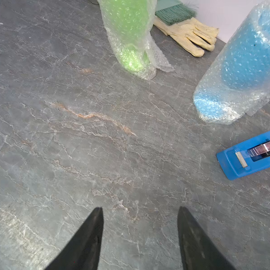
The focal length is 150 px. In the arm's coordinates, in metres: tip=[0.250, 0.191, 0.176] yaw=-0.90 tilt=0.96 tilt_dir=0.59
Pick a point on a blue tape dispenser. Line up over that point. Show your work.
Blue tape dispenser: at (254, 154)
Where the gripper would land: (127, 217)
Gap right in the image ~ 0.218 m
Gap up in the image ~ 0.096 m
Image right, in the arm's axes = (cos(yaw), sin(yaw)) = (cos(-0.90), sin(-0.90)) = (0.622, -0.783)
Image up, in the arm's axes = (-sin(yaw), cos(yaw)) = (0.783, 0.622)
Move = gap right * image right + gap up * image up = 0.218 * (0.622, -0.783) + 0.096 * (0.783, 0.622) = (0.211, -0.111) m
New position = tip + move = (0.250, 0.191) + (0.211, -0.111) = (0.461, 0.080) m
Length of the move = sqrt(0.211**2 + (-0.111)**2) = 0.238 m
Lined up already (within 0.02 m)? 0.238 >= 0.02, so no
